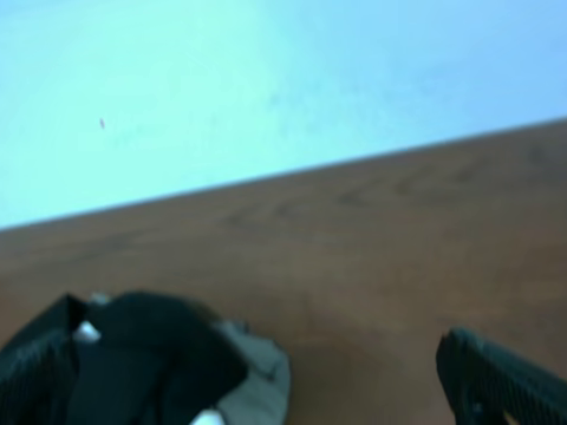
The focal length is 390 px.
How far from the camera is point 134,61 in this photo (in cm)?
54.4

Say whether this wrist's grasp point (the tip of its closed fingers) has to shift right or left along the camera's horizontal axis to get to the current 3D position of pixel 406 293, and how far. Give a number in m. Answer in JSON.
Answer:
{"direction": "right", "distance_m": 0.165}

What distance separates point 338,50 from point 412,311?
1.279 ft

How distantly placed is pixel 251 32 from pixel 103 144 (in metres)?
0.299

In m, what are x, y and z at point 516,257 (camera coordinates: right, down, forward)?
(0.310, 0.061, 0.529)

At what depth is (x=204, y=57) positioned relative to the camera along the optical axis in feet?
1.826

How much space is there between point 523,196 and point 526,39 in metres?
0.252

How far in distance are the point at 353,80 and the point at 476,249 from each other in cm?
31.4

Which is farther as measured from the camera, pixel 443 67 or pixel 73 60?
pixel 443 67

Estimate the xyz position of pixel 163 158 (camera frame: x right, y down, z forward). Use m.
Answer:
(-0.208, -0.093, 0.654)

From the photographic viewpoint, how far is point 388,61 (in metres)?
0.613

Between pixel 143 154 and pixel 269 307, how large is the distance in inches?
13.44

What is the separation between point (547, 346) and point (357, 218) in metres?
0.283

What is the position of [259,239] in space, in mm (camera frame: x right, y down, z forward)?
(-39, 42, 602)

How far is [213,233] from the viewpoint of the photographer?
62.1 centimetres

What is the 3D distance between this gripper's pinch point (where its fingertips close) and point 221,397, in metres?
0.295

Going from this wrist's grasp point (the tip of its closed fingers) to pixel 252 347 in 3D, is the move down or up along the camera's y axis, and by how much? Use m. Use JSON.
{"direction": "down", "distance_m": 0.113}

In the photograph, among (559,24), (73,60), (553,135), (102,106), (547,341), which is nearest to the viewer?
(547,341)

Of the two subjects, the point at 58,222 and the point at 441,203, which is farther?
the point at 58,222

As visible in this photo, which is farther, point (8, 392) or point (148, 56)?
point (148, 56)

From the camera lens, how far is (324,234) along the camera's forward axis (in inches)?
23.43

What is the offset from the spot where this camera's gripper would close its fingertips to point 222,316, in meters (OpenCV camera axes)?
(-0.074, 0.105, 0.410)

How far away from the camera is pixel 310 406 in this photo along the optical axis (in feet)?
1.353

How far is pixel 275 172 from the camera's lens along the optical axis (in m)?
0.714

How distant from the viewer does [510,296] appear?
488mm

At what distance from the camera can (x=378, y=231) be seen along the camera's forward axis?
0.588 metres

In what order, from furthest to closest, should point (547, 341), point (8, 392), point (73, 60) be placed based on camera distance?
point (73, 60) → point (547, 341) → point (8, 392)
